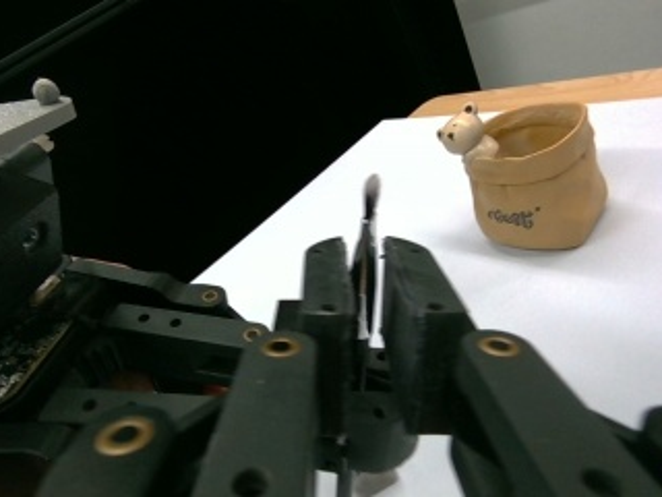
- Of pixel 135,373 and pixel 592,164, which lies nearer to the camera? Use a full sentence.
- Of pixel 592,164 and pixel 135,373, the one nearer the lens is pixel 135,373.
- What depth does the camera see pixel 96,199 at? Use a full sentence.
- The camera depth at pixel 96,199 is 92 cm.
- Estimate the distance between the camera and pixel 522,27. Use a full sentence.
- From where the picture was taken, pixel 522,27 is about 143 cm away.
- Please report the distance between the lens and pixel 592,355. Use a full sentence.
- In camera coordinates, pixel 592,355 has a depth of 23 cm.
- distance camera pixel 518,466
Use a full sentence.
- The estimated depth of pixel 518,466 from the camera is 5 cm.
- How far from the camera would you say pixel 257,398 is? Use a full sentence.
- The z-distance from the camera to pixel 257,398 is 6 cm.
